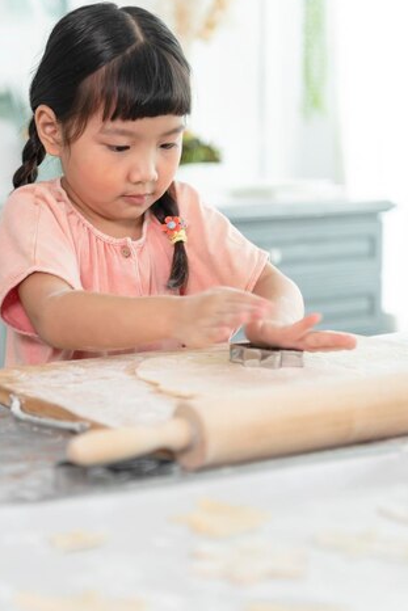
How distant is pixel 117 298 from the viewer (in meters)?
1.37

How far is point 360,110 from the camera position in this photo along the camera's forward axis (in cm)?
384

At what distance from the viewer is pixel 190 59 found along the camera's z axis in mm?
3808

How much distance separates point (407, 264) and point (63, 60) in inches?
91.6

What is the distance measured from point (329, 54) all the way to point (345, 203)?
2.76 feet

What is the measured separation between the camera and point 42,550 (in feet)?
2.27

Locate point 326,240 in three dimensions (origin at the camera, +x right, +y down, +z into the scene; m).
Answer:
(0.36, -0.19, 3.35)

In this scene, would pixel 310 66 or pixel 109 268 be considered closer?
pixel 109 268

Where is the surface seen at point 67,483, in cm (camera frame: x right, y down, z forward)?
(-10, 13, 86)

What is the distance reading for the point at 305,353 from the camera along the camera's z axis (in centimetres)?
129

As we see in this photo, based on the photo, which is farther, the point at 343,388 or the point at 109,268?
the point at 109,268

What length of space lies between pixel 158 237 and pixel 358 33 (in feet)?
7.71

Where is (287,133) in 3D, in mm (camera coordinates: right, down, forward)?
(300, -617, 4107)

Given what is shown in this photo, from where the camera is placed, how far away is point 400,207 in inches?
146

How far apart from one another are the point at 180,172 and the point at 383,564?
283 cm

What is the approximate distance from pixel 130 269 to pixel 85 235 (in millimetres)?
81

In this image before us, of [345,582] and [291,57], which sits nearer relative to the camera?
[345,582]

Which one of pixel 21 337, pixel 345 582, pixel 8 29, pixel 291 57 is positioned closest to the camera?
pixel 345 582

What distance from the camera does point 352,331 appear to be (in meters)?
3.50

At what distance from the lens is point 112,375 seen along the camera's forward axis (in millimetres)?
1195

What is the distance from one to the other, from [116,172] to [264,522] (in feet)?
2.72

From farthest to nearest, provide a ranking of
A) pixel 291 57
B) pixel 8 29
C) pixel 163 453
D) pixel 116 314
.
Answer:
pixel 291 57 → pixel 8 29 → pixel 116 314 → pixel 163 453

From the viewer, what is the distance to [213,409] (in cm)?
89
